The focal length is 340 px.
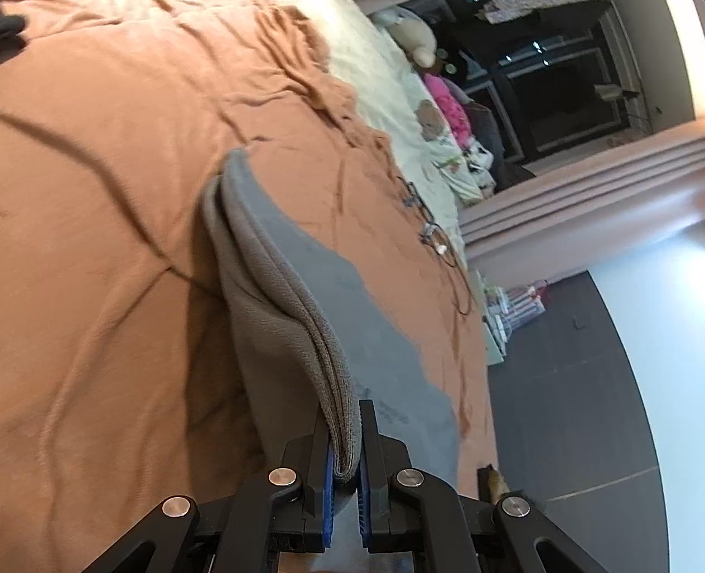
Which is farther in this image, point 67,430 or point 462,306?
point 462,306

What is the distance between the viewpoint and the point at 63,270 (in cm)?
15.4

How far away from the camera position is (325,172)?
21.42 inches

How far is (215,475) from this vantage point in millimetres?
191

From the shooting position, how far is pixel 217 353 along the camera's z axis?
9.36 inches

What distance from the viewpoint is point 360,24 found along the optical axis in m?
0.903

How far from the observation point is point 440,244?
94.7 cm

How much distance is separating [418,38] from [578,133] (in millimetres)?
1733

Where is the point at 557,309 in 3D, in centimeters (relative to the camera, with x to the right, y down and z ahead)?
(128.0, 11.6, 186.5)

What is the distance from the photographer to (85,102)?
0.633ft

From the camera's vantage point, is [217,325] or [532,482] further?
[532,482]

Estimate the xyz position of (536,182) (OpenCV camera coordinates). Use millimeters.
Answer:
(958, -561, 1557)

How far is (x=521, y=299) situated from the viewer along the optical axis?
1864 mm

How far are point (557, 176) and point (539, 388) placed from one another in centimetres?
114.2

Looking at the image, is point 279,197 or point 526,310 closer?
point 279,197

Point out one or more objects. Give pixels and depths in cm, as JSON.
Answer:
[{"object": "rust-orange quilted bedspread", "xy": [61, 212], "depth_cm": 16.1}]

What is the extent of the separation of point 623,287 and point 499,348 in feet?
3.119

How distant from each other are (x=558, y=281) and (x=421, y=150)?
1.399 metres
